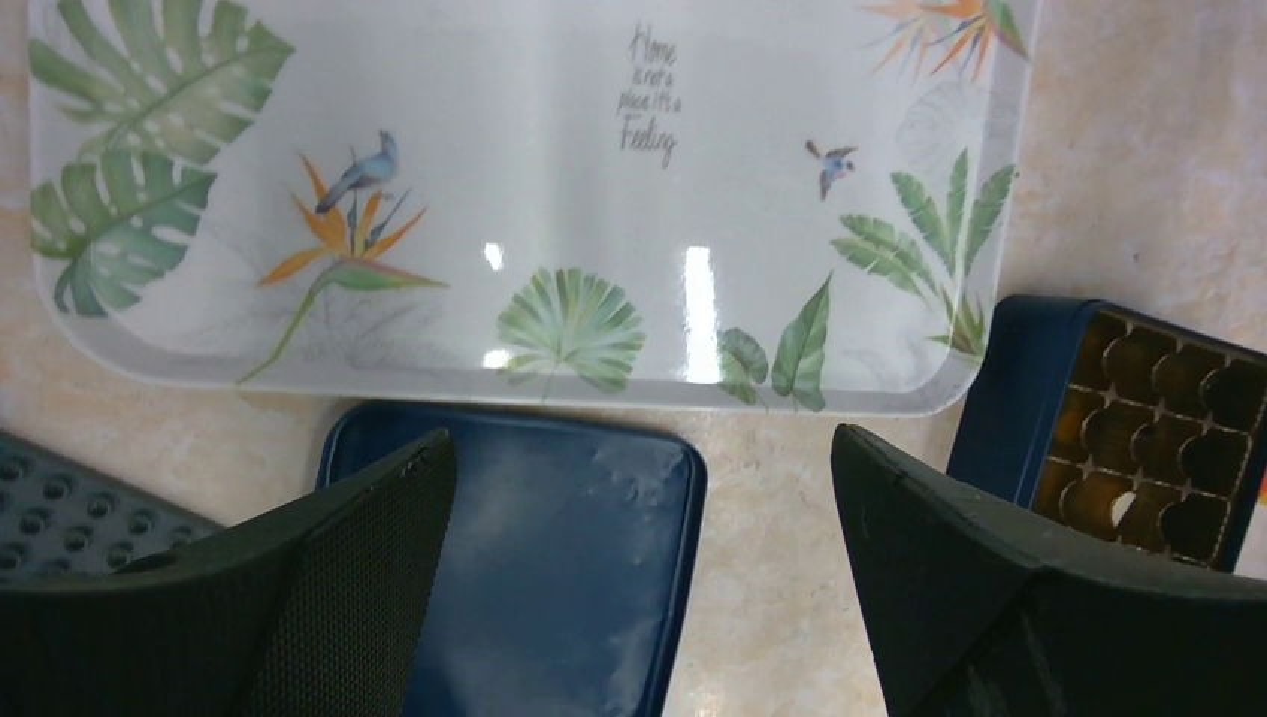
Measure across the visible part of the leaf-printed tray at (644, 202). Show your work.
Real size ~ 45.4 cm
Edges: (32, 206), (1006, 206)
Size in the image = 1006 - 32 = 974 px
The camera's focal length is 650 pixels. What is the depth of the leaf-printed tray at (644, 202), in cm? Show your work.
Depth = focal length * real size / size in the image = 650 * 45.4 / 974 = 30.3 cm
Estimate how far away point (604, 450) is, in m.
0.331
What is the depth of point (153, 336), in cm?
26.3
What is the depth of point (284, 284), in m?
0.274
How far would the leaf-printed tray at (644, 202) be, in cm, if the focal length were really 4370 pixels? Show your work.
Depth = focal length * real size / size in the image = 4370 * 45.4 / 974 = 203.7 cm
